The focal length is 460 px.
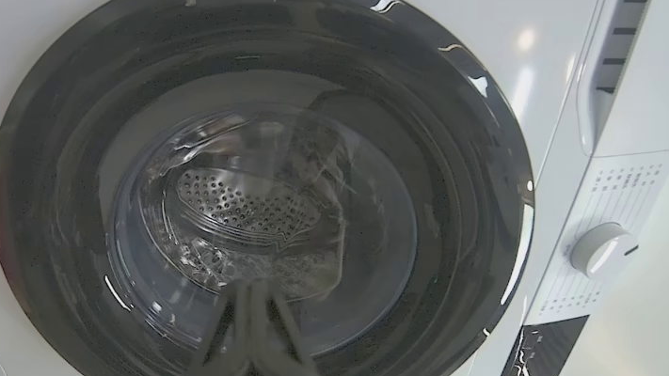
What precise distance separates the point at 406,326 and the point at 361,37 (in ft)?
0.944

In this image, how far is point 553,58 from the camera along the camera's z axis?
375 mm

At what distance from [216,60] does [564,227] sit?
1.109 feet

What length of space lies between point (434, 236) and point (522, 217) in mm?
73

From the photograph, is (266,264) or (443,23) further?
(266,264)

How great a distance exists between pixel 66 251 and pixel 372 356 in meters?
0.332

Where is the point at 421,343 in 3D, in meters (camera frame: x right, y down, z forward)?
(0.086, 0.158, 0.475)

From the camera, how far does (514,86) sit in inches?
15.07

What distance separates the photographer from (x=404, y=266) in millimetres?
464

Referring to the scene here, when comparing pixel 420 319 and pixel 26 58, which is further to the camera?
pixel 420 319

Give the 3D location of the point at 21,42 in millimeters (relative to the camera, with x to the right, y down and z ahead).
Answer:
(-250, -119, 338)

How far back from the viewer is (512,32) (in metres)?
0.364

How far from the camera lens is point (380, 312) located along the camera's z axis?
482 millimetres

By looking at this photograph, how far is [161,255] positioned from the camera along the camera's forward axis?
472 millimetres

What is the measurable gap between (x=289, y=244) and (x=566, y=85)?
0.283m

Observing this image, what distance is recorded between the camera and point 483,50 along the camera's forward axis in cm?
36.8

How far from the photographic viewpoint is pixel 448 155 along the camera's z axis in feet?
1.292

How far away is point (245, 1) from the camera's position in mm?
319

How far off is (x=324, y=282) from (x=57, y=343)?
298 millimetres

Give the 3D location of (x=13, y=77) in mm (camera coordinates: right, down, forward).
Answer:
(-265, -94, 348)
